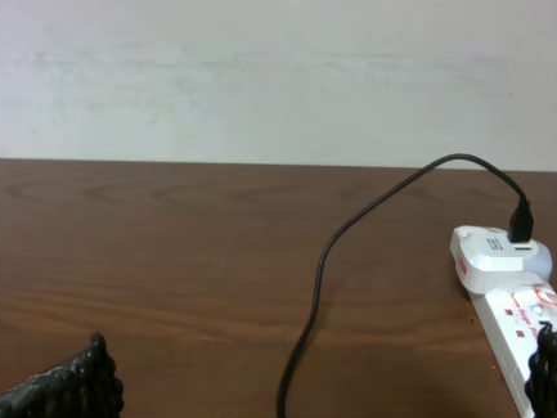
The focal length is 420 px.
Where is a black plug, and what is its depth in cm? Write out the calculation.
Position in the image: (521, 223)
Edges: (520, 201), (520, 242)
Size in the image = 242 - 201 = 41 px
Real size: about 3.4 cm
Distance from the camera = focal length * real size / size in the image = 420 * 3.4 / 41 = 34.8 cm
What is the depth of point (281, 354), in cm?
31.1
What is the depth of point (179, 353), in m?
0.313
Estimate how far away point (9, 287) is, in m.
0.380
